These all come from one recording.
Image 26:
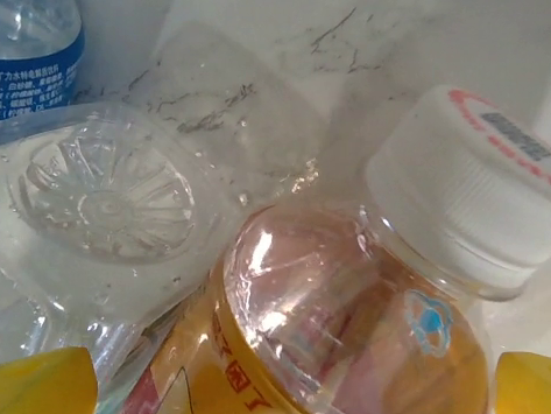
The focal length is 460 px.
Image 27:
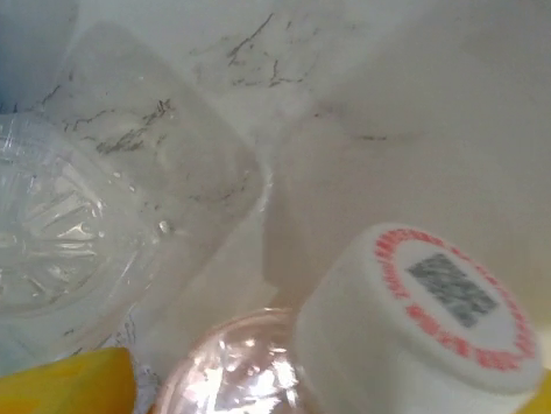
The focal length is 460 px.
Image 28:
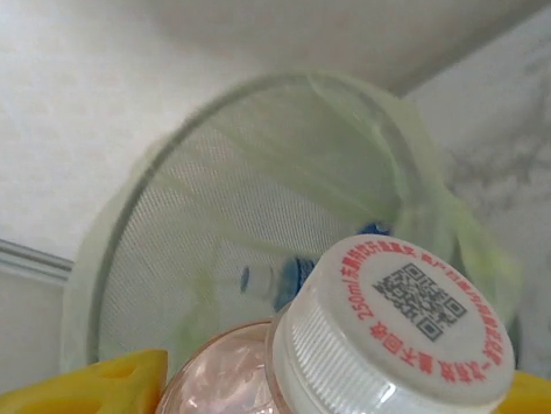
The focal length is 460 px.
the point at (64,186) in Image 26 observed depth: 11 cm
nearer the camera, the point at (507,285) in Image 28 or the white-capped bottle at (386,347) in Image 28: the white-capped bottle at (386,347) in Image 28
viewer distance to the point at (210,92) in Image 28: 60 cm
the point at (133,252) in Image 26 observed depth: 11 cm
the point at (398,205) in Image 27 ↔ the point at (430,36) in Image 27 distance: 3 cm
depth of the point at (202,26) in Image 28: 51 cm
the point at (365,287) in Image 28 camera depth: 6 cm
